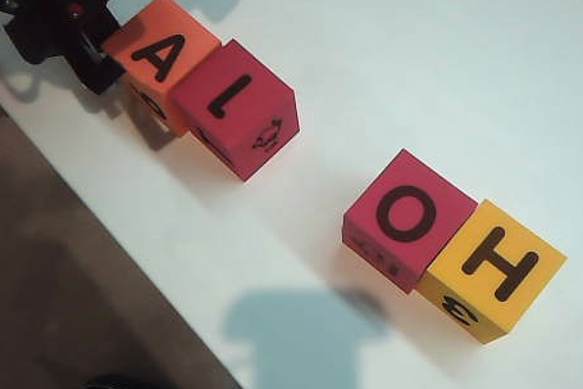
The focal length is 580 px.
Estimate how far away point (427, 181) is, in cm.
30.7
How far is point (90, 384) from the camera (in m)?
0.95
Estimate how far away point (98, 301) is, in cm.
109.1
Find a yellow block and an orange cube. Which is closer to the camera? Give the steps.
Yellow block: pixel (496, 266), depth ~ 29.1 cm
Orange cube: pixel (163, 43), depth ~ 33.8 cm
Depths: 29.1 < 33.8
Closer: yellow block
